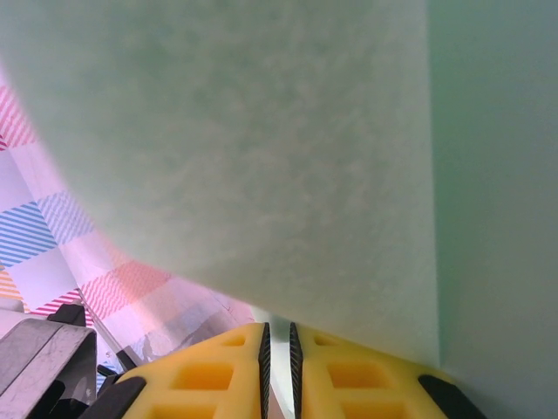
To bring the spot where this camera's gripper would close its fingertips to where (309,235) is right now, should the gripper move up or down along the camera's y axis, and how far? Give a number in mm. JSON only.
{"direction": "up", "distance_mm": 30}

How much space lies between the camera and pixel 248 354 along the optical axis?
71 millimetres

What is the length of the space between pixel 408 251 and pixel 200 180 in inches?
1.63

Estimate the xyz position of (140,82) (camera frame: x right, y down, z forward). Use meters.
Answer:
(-0.024, -0.023, 0.062)

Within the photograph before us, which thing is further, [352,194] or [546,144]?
[352,194]

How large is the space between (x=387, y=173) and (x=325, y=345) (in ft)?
0.137

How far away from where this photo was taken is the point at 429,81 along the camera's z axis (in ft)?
0.143

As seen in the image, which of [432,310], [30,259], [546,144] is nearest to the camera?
[546,144]

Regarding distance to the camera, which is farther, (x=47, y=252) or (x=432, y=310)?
(x=47, y=252)

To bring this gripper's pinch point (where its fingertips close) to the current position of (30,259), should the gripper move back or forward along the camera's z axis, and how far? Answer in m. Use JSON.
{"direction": "forward", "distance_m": 0.464}

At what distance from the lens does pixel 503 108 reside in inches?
1.50

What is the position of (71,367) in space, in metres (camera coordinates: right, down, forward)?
(-0.064, 0.049, 0.106)

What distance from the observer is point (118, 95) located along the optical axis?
0.063 metres

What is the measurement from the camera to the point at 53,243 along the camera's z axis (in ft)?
1.886

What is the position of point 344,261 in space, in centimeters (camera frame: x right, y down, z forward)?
(1.3, 1.0, 6.6)

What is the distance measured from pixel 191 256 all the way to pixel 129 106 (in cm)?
3.4

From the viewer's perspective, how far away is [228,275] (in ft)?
0.258

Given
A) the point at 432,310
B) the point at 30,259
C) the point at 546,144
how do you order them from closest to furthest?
the point at 546,144, the point at 432,310, the point at 30,259

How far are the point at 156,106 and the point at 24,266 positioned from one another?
0.635 metres

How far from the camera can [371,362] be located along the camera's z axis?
0.225 feet

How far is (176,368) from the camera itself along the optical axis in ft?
0.218

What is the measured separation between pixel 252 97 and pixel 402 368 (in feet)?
0.190

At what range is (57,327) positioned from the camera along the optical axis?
4.40 inches

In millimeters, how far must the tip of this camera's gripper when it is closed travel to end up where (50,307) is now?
648

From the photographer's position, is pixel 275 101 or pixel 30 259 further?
pixel 30 259

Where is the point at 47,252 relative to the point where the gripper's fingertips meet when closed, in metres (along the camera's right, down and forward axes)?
(-0.384, 0.035, 0.479)
